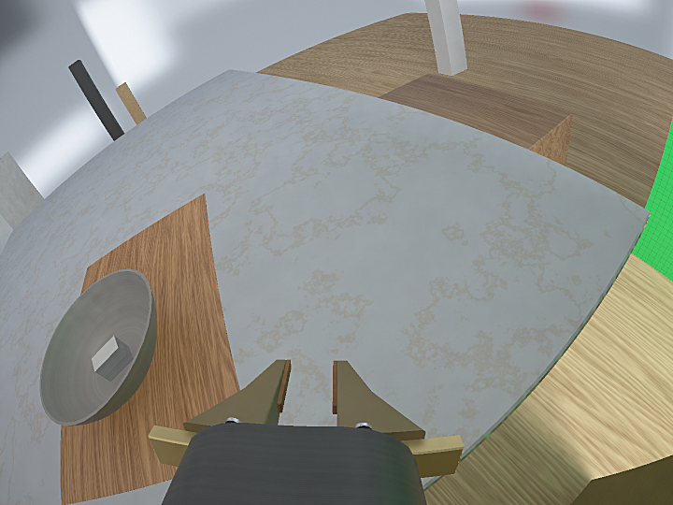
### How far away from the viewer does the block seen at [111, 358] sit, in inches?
10.1 inches.

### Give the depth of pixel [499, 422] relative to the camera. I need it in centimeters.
16.5 centimeters.

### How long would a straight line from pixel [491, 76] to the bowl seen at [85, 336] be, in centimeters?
275.1 centimeters.

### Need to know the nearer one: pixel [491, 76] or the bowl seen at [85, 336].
The bowl seen at [85, 336].

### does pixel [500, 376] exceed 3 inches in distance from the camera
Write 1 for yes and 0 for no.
1

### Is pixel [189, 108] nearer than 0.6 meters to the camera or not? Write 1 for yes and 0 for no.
0

